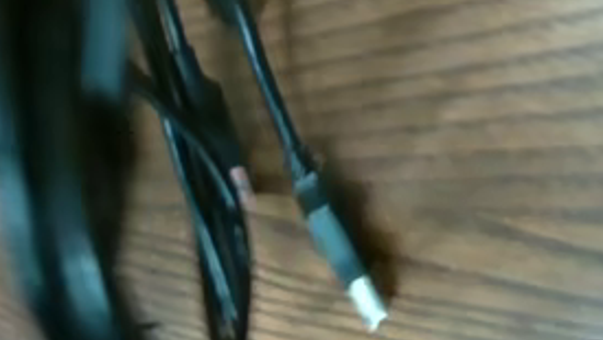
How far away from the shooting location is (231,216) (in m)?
0.21

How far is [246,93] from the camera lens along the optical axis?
0.21 meters

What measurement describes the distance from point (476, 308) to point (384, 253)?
2.8 cm

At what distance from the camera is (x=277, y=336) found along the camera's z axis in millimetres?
219

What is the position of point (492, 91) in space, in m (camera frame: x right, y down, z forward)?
(0.045, -0.018, 0.163)

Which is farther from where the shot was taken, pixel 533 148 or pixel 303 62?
pixel 303 62

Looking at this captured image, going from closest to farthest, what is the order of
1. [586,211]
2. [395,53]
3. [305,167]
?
[586,211], [395,53], [305,167]

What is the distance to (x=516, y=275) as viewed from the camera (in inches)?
6.62

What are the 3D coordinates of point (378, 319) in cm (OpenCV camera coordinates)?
(2.1, 4.0, 19.4)

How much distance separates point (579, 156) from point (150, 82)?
4.91 inches

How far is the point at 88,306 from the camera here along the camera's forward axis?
0.08 m

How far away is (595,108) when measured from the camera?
149 millimetres

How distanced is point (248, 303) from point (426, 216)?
0.07 meters

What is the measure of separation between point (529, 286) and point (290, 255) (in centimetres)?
7.1

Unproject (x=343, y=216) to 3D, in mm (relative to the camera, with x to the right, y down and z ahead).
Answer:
(12, 12, 195)

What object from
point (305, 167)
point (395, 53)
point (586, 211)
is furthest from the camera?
point (305, 167)

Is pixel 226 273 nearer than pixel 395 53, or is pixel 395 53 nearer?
pixel 395 53

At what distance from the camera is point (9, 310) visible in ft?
1.01

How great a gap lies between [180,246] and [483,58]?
12.2cm

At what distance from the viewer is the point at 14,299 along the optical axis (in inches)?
12.00

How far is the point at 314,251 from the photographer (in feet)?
0.67

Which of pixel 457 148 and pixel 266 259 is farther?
pixel 266 259
